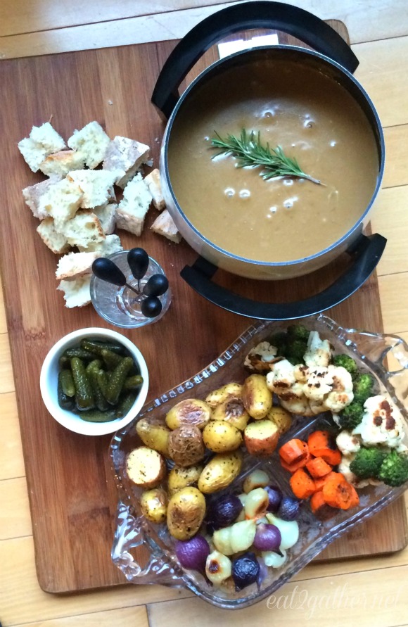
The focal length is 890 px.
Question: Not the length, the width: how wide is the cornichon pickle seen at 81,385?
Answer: About 14 mm.

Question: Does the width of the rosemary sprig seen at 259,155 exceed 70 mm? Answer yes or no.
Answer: No.

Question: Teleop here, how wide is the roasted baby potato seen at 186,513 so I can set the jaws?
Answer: About 34 mm.

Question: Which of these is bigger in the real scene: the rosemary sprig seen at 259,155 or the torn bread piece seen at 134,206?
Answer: The rosemary sprig.

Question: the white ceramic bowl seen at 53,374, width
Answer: About 99 mm.

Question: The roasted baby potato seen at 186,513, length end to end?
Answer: About 48 mm.

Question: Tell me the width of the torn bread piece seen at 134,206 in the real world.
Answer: About 28 mm.

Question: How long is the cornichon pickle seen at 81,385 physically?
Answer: About 50 mm.

